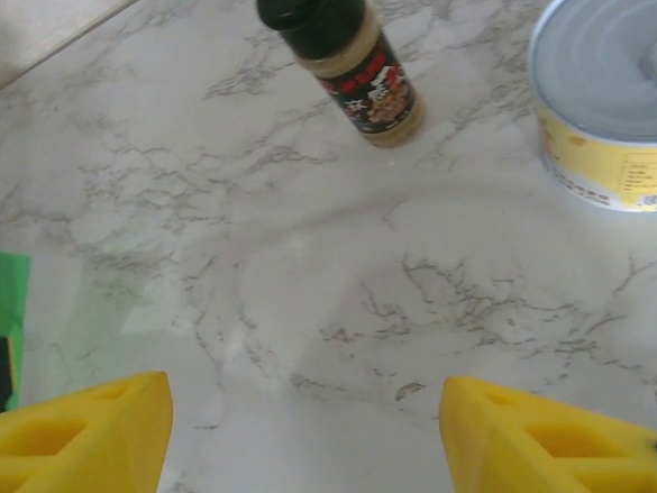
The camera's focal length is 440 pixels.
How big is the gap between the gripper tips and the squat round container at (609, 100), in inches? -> 5.1 inches
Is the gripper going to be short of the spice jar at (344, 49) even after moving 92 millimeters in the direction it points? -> Yep
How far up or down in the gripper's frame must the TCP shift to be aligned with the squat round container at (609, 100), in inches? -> Up: 2.0 inches
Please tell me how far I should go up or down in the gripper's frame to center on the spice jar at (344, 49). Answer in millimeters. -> Up: 62 millimeters
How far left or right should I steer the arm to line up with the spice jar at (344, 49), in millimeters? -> Right: 15 millimeters
